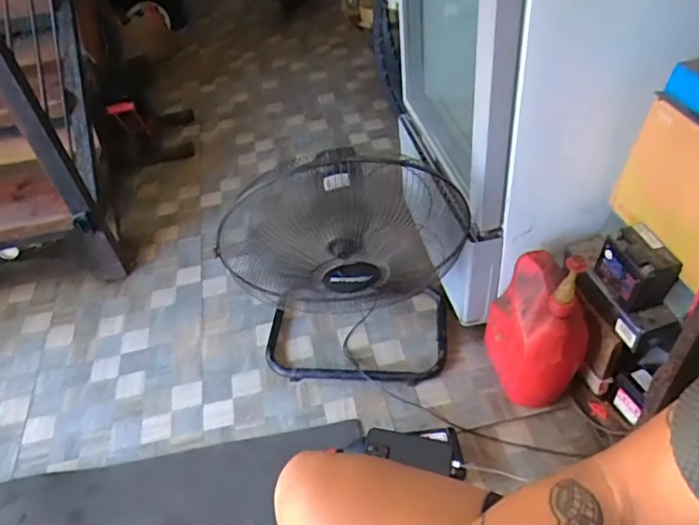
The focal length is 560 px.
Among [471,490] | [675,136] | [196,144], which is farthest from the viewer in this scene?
[196,144]

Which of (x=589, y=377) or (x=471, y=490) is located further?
(x=589, y=377)

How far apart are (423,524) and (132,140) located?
164.3cm

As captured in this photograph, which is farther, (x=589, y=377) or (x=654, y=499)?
(x=589, y=377)

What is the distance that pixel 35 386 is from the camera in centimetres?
132.5

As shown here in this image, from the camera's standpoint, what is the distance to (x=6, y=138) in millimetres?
1534

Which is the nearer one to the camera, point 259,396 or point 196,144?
point 259,396

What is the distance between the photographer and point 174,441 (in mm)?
1196

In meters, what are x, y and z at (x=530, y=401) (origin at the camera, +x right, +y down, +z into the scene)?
(0.370, 0.284, 1.139)

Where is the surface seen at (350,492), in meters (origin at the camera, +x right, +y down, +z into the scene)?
(0.001, 0.210, 0.511)

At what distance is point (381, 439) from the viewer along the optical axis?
1.080 metres

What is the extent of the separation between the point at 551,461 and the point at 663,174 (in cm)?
58.4

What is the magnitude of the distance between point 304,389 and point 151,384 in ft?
1.204

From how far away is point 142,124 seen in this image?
1792 millimetres

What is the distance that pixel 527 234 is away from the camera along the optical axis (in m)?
1.162

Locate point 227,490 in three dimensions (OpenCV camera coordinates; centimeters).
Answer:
(-24.6, 45.8, 112.1)

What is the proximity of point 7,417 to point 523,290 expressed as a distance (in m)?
1.170

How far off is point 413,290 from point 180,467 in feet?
2.090

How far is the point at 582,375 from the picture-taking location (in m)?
1.162

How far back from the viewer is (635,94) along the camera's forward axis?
40.48 inches

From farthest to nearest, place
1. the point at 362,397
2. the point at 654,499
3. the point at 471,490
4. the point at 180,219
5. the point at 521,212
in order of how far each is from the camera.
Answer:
the point at 180,219 > the point at 362,397 > the point at 521,212 > the point at 471,490 > the point at 654,499

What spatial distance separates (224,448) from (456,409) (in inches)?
19.65

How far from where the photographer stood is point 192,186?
72.88 inches
